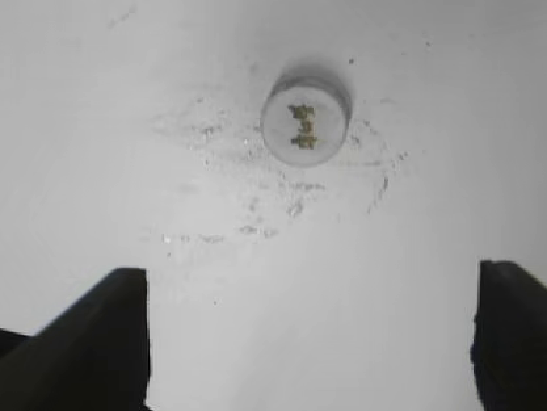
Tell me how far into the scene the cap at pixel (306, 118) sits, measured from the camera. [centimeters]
21 cm
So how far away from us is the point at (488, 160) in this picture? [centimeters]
21 cm
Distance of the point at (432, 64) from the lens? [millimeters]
205 mm
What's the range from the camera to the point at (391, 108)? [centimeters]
21 cm
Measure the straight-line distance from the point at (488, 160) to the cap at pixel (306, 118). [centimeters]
6 cm
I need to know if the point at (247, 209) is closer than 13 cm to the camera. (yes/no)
no
